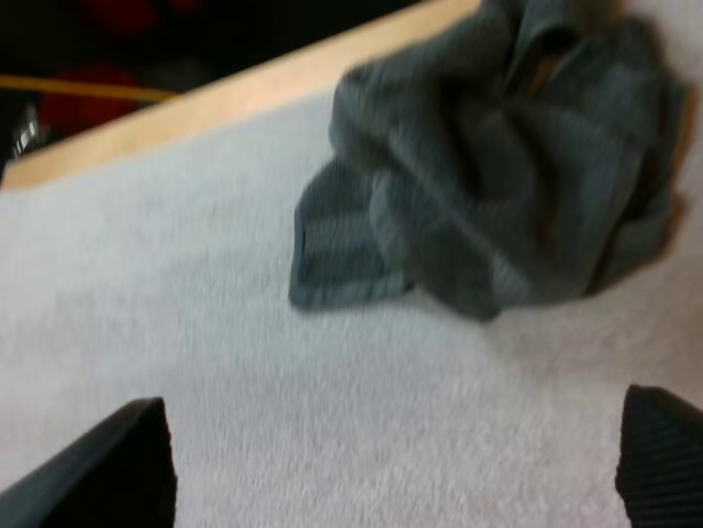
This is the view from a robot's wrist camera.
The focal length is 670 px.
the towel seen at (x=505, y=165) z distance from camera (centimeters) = 39.2
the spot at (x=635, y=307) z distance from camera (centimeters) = 37.9
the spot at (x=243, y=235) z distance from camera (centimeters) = 57.9
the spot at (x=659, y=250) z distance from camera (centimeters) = 38.4
